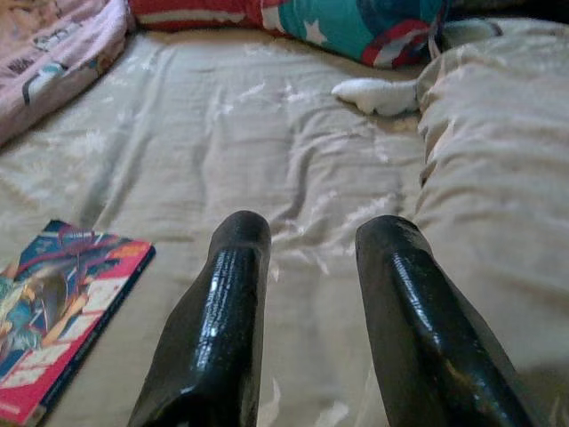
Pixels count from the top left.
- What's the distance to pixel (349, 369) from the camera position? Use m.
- Estimated at 0.336 m.
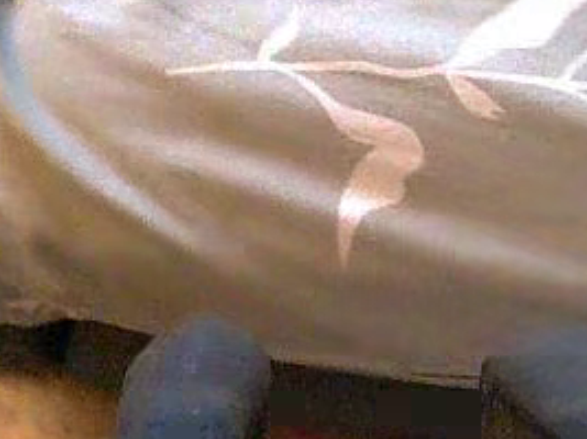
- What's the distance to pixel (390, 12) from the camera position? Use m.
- Estimated at 0.335 m.
